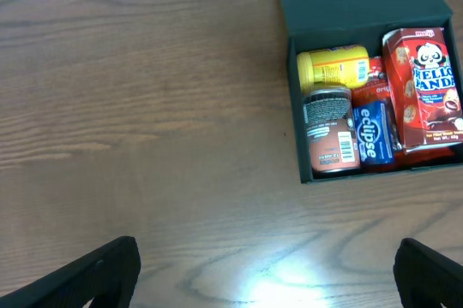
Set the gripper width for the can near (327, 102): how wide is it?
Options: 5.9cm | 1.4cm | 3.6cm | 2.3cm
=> 5.9cm
